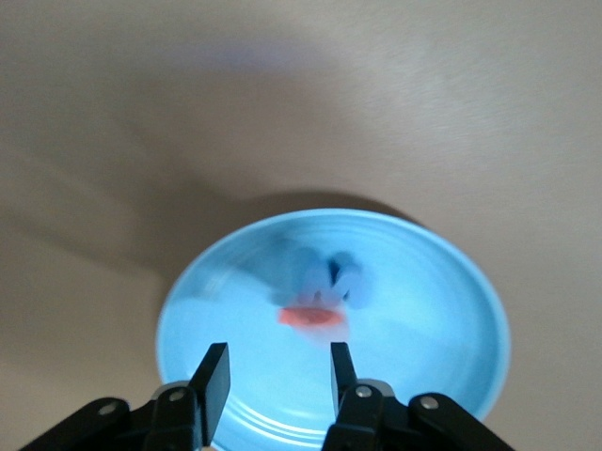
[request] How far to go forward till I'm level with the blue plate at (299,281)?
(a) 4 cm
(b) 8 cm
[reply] (a)
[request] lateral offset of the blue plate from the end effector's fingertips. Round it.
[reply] right 1 cm
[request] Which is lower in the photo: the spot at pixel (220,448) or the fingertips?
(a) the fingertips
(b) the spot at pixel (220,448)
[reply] (b)
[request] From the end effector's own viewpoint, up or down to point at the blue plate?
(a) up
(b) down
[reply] (a)
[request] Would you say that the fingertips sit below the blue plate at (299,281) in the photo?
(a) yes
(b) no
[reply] (a)
